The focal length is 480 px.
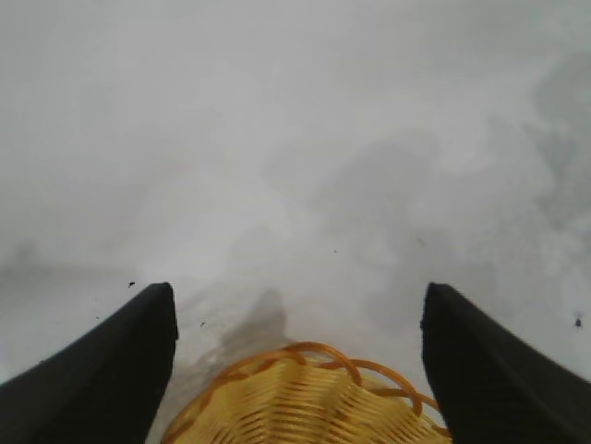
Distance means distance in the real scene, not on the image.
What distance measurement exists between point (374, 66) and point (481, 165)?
91 millimetres

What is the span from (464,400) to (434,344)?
0.018 meters

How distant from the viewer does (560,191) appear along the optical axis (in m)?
0.308

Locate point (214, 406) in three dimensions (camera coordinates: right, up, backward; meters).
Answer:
(-0.033, -0.076, -0.185)

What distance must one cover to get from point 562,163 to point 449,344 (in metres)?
0.257

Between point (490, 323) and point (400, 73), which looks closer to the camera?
point (490, 323)

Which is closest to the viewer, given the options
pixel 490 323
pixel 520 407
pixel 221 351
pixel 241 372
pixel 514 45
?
pixel 520 407

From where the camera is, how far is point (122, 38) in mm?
252

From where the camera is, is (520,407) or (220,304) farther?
(220,304)

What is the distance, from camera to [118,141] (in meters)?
0.241

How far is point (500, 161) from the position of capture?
0.303 m

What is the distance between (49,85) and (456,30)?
24.8 cm

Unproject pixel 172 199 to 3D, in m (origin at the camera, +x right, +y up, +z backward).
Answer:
(-0.066, 0.005, -0.244)

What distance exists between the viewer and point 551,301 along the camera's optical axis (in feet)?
0.939

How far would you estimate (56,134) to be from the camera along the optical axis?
232 mm

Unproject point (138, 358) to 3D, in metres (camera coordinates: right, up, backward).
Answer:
(-0.033, -0.030, -0.098)

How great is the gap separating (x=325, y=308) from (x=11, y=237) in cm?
15.3

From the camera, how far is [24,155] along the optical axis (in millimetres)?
226

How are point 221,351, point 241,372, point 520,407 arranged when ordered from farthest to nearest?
point 221,351 → point 241,372 → point 520,407

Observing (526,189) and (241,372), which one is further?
(526,189)

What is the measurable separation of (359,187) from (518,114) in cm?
12.7

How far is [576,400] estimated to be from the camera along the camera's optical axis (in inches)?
2.85

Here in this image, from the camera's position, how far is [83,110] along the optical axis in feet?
0.779
